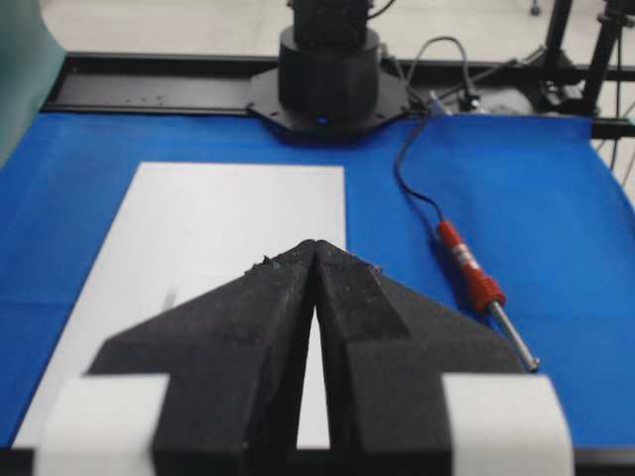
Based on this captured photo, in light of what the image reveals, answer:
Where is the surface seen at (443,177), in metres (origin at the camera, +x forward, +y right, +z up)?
(0.647, 0.140, 0.058)

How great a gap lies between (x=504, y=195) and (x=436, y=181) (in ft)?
0.223

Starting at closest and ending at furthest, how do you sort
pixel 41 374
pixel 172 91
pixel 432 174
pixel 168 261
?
pixel 41 374, pixel 168 261, pixel 432 174, pixel 172 91

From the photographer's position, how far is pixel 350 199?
612 mm

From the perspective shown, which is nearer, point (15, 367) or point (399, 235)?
point (15, 367)

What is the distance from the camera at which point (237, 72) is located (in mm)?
823

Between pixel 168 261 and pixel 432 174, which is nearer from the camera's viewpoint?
pixel 168 261

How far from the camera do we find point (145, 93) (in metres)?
0.779

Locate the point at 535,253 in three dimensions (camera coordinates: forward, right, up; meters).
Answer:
(0.550, 0.200, -0.017)

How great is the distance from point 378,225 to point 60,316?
0.926 ft

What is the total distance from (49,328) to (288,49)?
363 mm

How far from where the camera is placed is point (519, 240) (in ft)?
1.853

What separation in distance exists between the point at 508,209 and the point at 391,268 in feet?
0.491

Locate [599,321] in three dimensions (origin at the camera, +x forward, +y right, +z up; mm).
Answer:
(484, 226, -68)

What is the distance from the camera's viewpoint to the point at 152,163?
0.671 meters

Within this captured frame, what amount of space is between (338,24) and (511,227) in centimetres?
26.3

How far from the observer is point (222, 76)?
816mm

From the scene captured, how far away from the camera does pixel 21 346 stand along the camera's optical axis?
1.517 feet

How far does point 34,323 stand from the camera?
1.582ft

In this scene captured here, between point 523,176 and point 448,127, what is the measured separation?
0.117m

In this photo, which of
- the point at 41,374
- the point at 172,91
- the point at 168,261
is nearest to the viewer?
the point at 41,374

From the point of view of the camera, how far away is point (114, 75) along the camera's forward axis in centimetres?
82.2

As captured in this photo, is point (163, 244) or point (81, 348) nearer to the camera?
point (81, 348)
